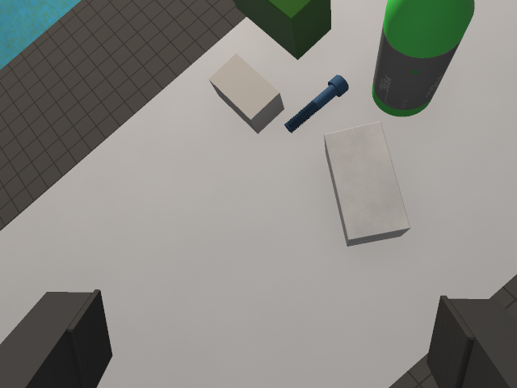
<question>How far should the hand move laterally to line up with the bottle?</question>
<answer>10.2 centimeters to the right</answer>
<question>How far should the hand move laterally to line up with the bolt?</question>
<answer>4.7 centimeters to the right</answer>
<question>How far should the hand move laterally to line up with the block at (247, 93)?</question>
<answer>2.2 centimeters to the left</answer>
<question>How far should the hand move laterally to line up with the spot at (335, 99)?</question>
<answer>6.5 centimeters to the right</answer>
